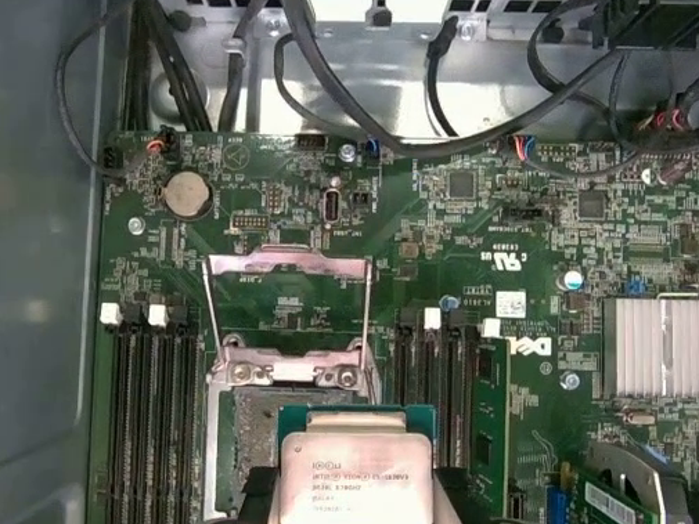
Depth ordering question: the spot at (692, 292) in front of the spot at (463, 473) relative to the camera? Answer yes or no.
No.
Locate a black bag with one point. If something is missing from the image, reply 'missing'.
missing
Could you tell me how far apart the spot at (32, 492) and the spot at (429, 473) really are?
approx 5.9 in
